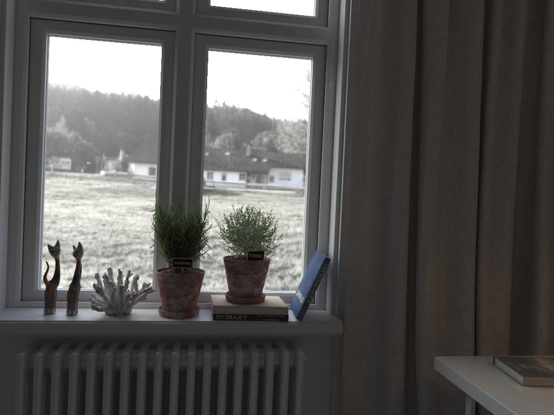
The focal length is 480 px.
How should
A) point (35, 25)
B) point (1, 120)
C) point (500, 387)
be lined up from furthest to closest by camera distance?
point (35, 25)
point (1, 120)
point (500, 387)

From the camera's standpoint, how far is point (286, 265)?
67.5 inches

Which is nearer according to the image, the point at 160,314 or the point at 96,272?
the point at 160,314

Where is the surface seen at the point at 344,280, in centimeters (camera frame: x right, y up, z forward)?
(23, -25, 160)

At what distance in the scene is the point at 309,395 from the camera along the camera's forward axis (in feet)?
5.31

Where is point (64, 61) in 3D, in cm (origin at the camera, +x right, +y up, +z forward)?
(-70, 47, 158)

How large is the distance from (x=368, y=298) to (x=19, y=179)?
118 centimetres

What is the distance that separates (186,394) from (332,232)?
2.27ft

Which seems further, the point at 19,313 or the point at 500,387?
the point at 19,313

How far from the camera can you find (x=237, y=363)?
56.8 inches

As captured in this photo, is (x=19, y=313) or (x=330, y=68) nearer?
(x=19, y=313)

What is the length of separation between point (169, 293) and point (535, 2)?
61.1 inches

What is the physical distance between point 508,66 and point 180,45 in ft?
3.56

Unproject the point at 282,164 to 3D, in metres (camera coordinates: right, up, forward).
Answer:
(0.02, 0.15, 1.70)

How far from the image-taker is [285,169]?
1704mm

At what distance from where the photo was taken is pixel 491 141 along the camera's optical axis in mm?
1543

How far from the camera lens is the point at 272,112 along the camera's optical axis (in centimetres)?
169

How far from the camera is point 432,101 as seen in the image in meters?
1.49

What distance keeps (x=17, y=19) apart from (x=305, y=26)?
3.04 feet

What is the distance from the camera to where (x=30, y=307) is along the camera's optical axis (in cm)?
154

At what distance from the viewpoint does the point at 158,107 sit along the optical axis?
5.35ft

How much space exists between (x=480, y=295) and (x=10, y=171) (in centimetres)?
154

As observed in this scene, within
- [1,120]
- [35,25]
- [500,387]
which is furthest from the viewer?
[35,25]
